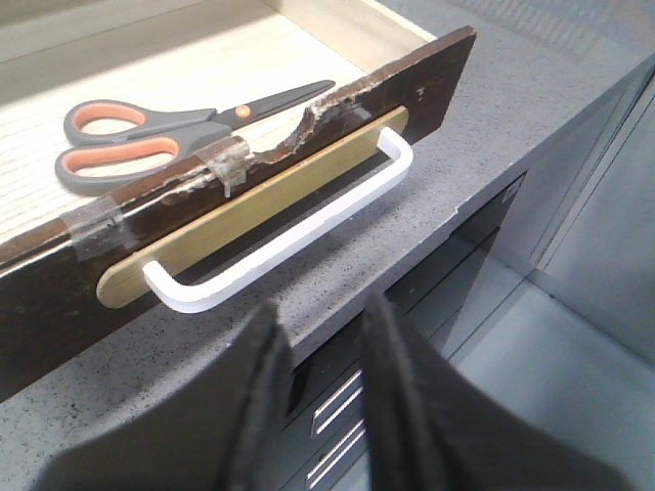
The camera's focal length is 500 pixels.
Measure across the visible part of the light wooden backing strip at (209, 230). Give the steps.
Real size ≈ 19.6 cm
Opposite edges: (98, 297), (407, 112)
Size in pixels = √((407 - 98)² + (297 - 112)²) = 360 px
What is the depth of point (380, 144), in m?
0.297
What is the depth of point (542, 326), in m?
1.278
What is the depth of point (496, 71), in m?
0.611
